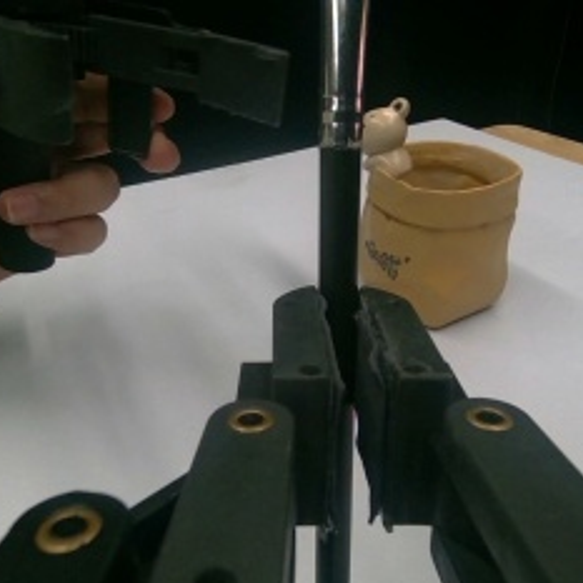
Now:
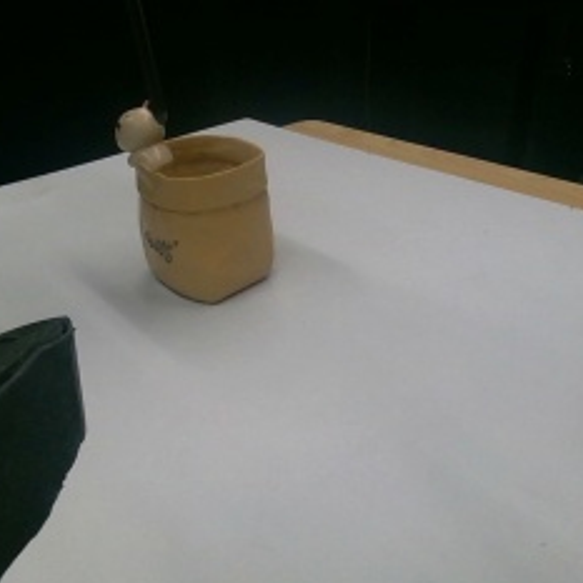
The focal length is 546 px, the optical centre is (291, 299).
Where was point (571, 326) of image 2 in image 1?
out of view
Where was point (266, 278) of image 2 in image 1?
[490, 308]
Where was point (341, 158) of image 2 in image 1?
[559, 172]
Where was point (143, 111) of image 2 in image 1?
[388, 112]
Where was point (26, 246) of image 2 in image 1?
[228, 237]
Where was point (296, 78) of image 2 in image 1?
[477, 76]
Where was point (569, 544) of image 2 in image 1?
out of view
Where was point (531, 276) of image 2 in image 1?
out of view
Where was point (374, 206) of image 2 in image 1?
out of view
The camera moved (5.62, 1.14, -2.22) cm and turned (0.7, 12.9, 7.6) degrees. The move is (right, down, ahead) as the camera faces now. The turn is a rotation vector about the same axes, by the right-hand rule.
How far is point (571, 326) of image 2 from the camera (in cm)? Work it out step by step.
In image 1: out of view, so can't triangulate
Estimated depth ≈ 28.5 cm
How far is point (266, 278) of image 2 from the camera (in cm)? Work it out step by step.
In image 1: (490, 308)
Lens distortion: small
With the camera's turn undone = (490, 308) rotated by (-0.7, -12.9, -7.6) degrees = (359, 297)
Parallax in x = 359 - 266 = 93 px
Pixels from centre = 359 - 291 = 68 px
Depth = (focal length · move right - pixels from centre · move ahead) / parallax = (546 · 5.62 - 68 · (-2.22)) / 93 = (3068.52 - (-150.96)) / 93 = 3219.48 / 93 = 34.6 cm
